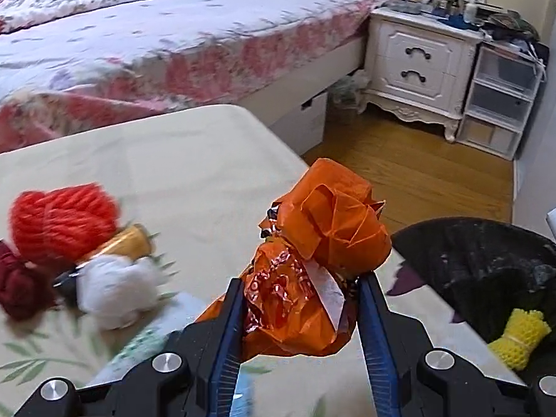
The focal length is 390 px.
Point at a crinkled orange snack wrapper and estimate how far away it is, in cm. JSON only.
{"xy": [326, 221], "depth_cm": 10.8}
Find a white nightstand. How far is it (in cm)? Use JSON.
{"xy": [420, 62], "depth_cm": 169.2}
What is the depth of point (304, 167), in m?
0.347
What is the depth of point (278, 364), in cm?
19.2
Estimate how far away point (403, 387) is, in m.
0.070
